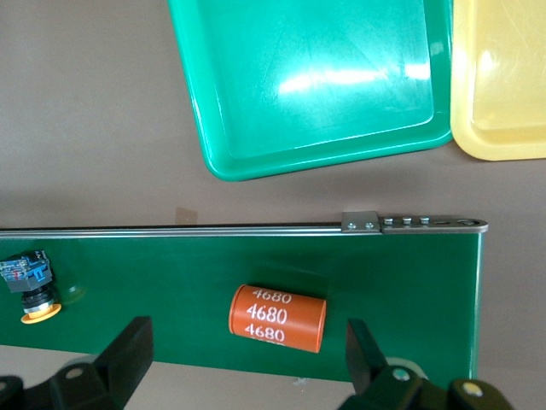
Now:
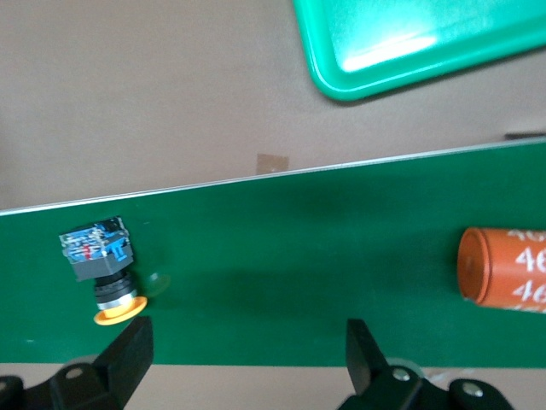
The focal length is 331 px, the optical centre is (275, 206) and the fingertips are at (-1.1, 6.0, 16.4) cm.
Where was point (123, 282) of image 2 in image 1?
[41, 295]
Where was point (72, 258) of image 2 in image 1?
[6, 277]
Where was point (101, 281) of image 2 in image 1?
[26, 294]
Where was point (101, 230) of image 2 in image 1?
[26, 260]
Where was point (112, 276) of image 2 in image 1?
[33, 291]
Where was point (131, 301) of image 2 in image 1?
[48, 308]
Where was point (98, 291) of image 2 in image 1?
[23, 301]
